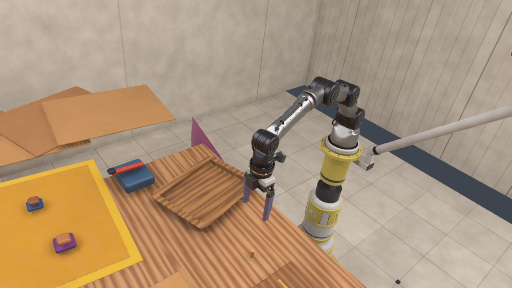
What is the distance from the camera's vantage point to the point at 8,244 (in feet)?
3.728

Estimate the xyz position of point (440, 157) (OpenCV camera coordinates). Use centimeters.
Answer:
(156.7, 11.5, 310.2)

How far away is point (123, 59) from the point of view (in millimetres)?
2526

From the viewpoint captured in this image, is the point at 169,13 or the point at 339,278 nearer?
the point at 339,278

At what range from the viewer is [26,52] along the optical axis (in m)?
2.118

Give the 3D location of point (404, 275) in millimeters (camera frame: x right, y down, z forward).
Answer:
(848, 751, 2086)

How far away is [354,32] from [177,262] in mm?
2867

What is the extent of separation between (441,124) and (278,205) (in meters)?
1.595

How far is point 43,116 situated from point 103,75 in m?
0.890

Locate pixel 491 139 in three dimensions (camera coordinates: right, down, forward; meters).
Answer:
(1.774, -0.034, 2.752)

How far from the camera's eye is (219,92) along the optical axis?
3272 millimetres

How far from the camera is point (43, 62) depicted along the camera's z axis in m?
2.204

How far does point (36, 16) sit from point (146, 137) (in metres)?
1.149

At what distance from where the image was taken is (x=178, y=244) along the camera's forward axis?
121.2 cm

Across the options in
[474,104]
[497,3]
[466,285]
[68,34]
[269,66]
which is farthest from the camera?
[269,66]

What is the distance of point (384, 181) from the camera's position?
2.781 meters

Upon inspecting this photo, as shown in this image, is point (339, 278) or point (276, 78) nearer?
point (339, 278)

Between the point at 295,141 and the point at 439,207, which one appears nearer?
the point at 439,207

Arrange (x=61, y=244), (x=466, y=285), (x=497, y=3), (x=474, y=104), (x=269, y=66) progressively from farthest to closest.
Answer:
(x=269, y=66) > (x=474, y=104) > (x=497, y=3) > (x=466, y=285) > (x=61, y=244)

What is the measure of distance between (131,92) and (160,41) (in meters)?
0.857

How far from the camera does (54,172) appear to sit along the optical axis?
1.427 metres

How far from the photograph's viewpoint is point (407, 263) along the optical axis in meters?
2.159

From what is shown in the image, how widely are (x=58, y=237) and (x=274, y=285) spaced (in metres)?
0.683
